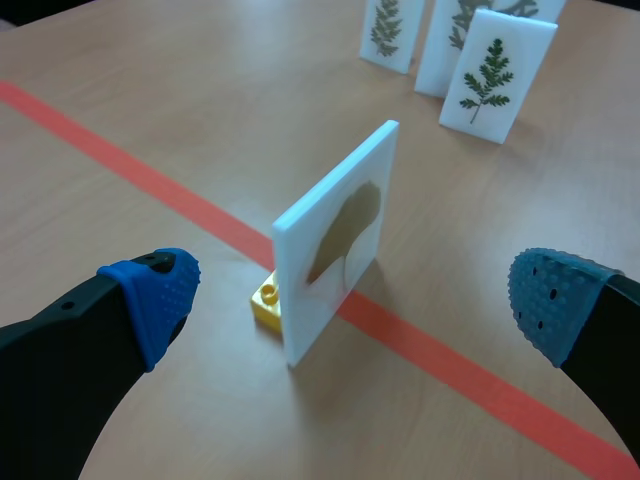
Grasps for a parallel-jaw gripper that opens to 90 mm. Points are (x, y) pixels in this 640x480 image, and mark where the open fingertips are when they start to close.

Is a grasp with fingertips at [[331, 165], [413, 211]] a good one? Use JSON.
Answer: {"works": true}

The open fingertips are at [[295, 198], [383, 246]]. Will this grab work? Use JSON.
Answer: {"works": true}

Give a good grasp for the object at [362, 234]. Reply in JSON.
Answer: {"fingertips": [[291, 196], [389, 245]]}

